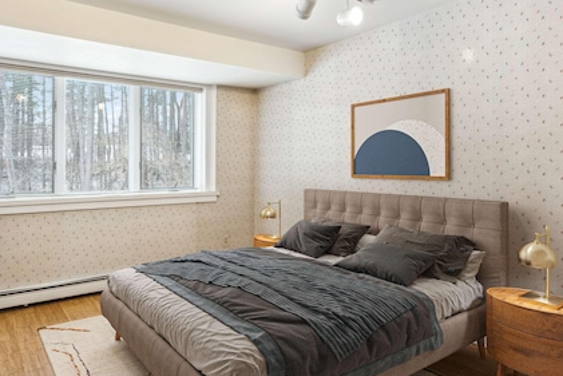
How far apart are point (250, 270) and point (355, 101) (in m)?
2.15

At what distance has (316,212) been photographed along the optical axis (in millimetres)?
4319

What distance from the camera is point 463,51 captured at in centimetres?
325

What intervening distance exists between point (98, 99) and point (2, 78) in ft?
2.98

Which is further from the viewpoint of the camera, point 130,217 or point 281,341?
point 130,217

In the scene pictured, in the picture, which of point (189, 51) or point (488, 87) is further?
point (189, 51)

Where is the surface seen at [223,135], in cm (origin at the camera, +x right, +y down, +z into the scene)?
(-75, -68, 514)

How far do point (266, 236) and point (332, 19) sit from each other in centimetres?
252

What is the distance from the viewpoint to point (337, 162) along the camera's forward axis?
4299mm

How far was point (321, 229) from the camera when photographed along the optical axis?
3718 millimetres

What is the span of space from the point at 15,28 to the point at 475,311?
3.83 meters

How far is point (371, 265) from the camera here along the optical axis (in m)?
2.95

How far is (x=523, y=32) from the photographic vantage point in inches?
115

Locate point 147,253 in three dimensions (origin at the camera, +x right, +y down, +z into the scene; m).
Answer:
(-1.56, 0.75, 4.63)

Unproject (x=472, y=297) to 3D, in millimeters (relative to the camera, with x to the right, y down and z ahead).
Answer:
(1301, 744, 2871)

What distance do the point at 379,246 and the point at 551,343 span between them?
3.75 feet

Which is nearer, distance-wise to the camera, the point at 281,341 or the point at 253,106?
the point at 281,341

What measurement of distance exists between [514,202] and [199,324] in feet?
7.83

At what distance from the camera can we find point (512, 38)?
2.97m

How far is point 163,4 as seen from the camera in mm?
3204

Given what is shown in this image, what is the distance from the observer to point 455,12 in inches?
129

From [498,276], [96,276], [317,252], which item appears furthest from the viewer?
[96,276]

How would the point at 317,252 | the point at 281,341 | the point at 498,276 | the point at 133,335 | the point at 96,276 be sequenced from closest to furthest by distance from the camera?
1. the point at 281,341
2. the point at 133,335
3. the point at 498,276
4. the point at 317,252
5. the point at 96,276
